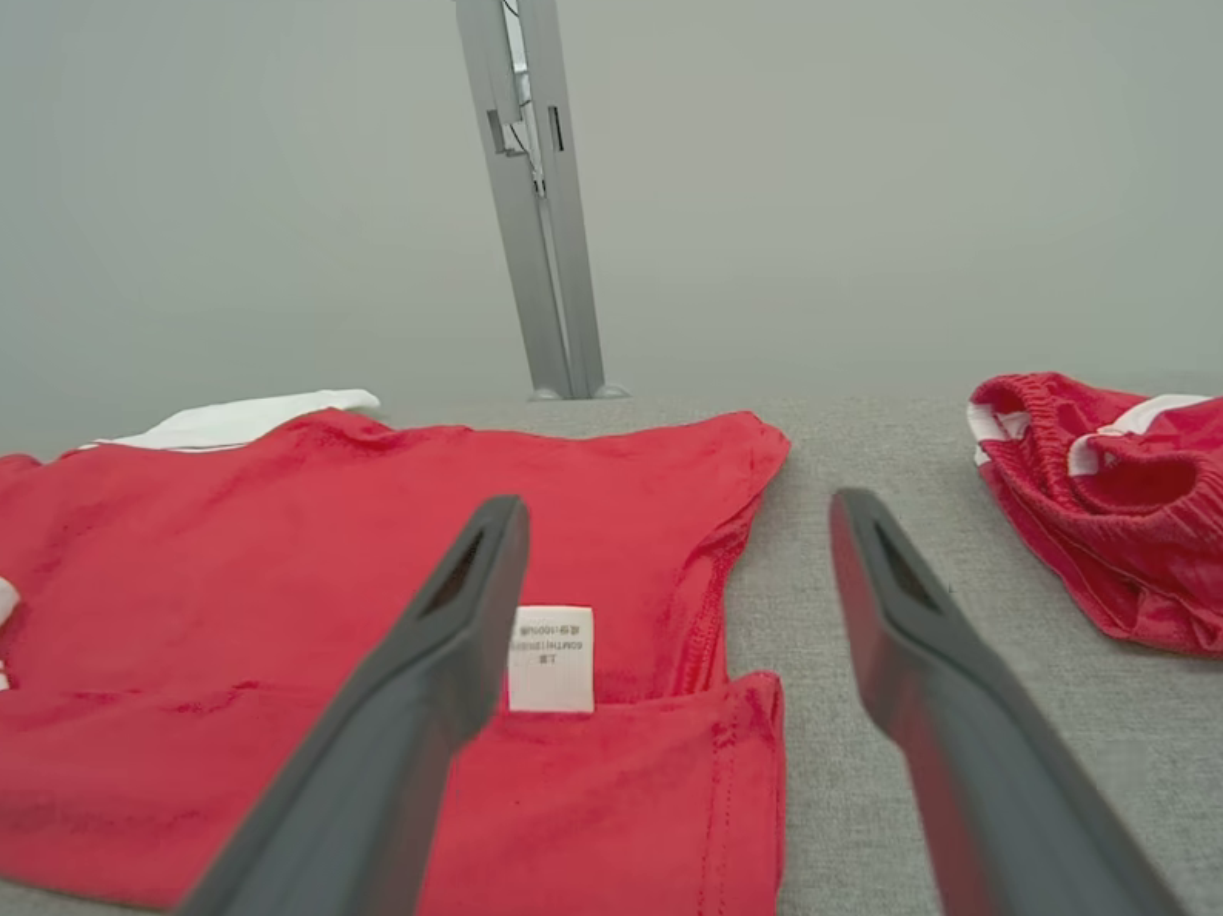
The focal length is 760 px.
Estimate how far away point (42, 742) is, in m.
0.235
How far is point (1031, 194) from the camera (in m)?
0.640
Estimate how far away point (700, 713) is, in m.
0.220
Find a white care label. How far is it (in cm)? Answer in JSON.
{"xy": [553, 628], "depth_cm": 23.2}
